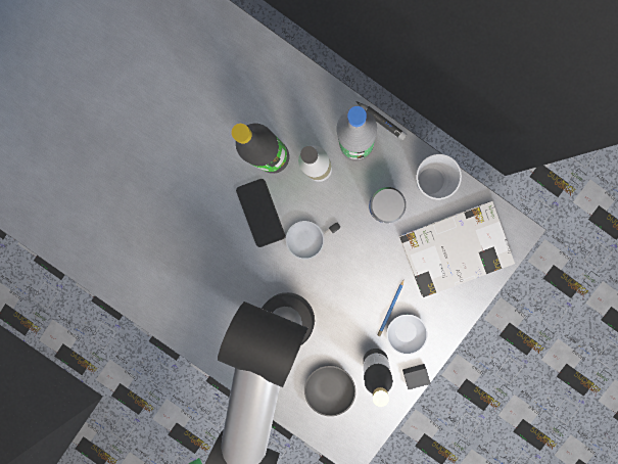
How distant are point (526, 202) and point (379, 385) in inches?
48.30

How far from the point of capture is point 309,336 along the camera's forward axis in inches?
41.57

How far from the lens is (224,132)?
109.5 cm

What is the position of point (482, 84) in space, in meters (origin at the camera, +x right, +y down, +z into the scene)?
(0.450, -0.381, 1.201)

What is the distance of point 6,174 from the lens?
115.0 cm

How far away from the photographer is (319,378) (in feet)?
3.560

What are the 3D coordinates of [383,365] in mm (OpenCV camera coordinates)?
(156, 279, 954)

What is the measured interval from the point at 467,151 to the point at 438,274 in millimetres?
930

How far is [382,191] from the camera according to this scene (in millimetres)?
954

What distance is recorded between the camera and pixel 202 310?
3.652 ft

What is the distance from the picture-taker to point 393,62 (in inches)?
59.23

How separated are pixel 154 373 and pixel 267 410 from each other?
1397 millimetres

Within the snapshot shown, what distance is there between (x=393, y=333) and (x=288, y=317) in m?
0.263

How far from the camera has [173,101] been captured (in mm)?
1105

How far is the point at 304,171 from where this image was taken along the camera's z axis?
0.931 meters

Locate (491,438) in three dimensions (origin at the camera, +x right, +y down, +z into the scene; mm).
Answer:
(747, 845, 1820)
